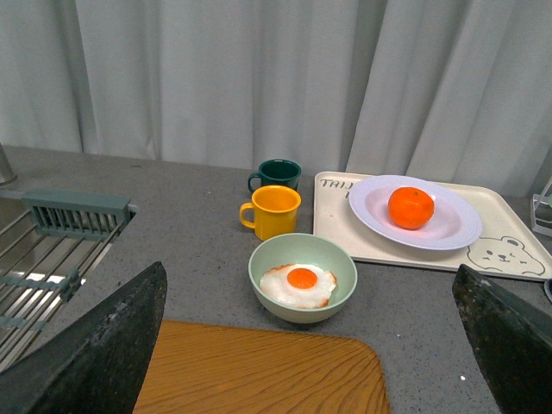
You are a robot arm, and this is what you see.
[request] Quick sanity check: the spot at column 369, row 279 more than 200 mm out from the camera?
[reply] yes
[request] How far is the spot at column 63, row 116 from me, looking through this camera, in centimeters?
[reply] 75.2 cm
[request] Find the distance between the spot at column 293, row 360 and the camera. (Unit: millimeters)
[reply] 370 mm
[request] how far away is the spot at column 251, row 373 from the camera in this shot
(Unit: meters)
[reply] 0.356 m
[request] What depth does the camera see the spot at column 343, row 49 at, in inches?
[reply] 23.9 in
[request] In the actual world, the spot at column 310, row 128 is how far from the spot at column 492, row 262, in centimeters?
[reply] 40.2 cm
